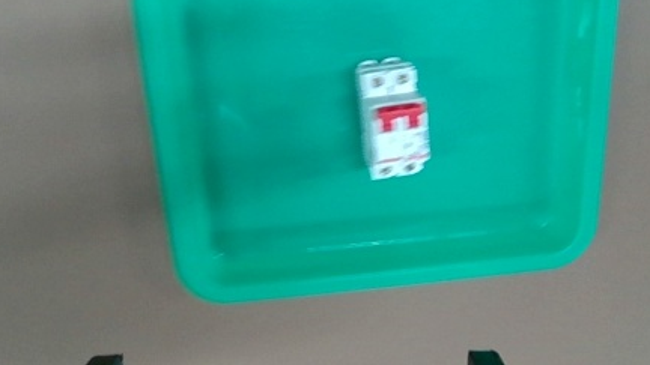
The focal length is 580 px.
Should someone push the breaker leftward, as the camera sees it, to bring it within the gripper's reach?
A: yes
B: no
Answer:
A: yes
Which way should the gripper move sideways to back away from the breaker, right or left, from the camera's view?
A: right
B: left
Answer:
B: left
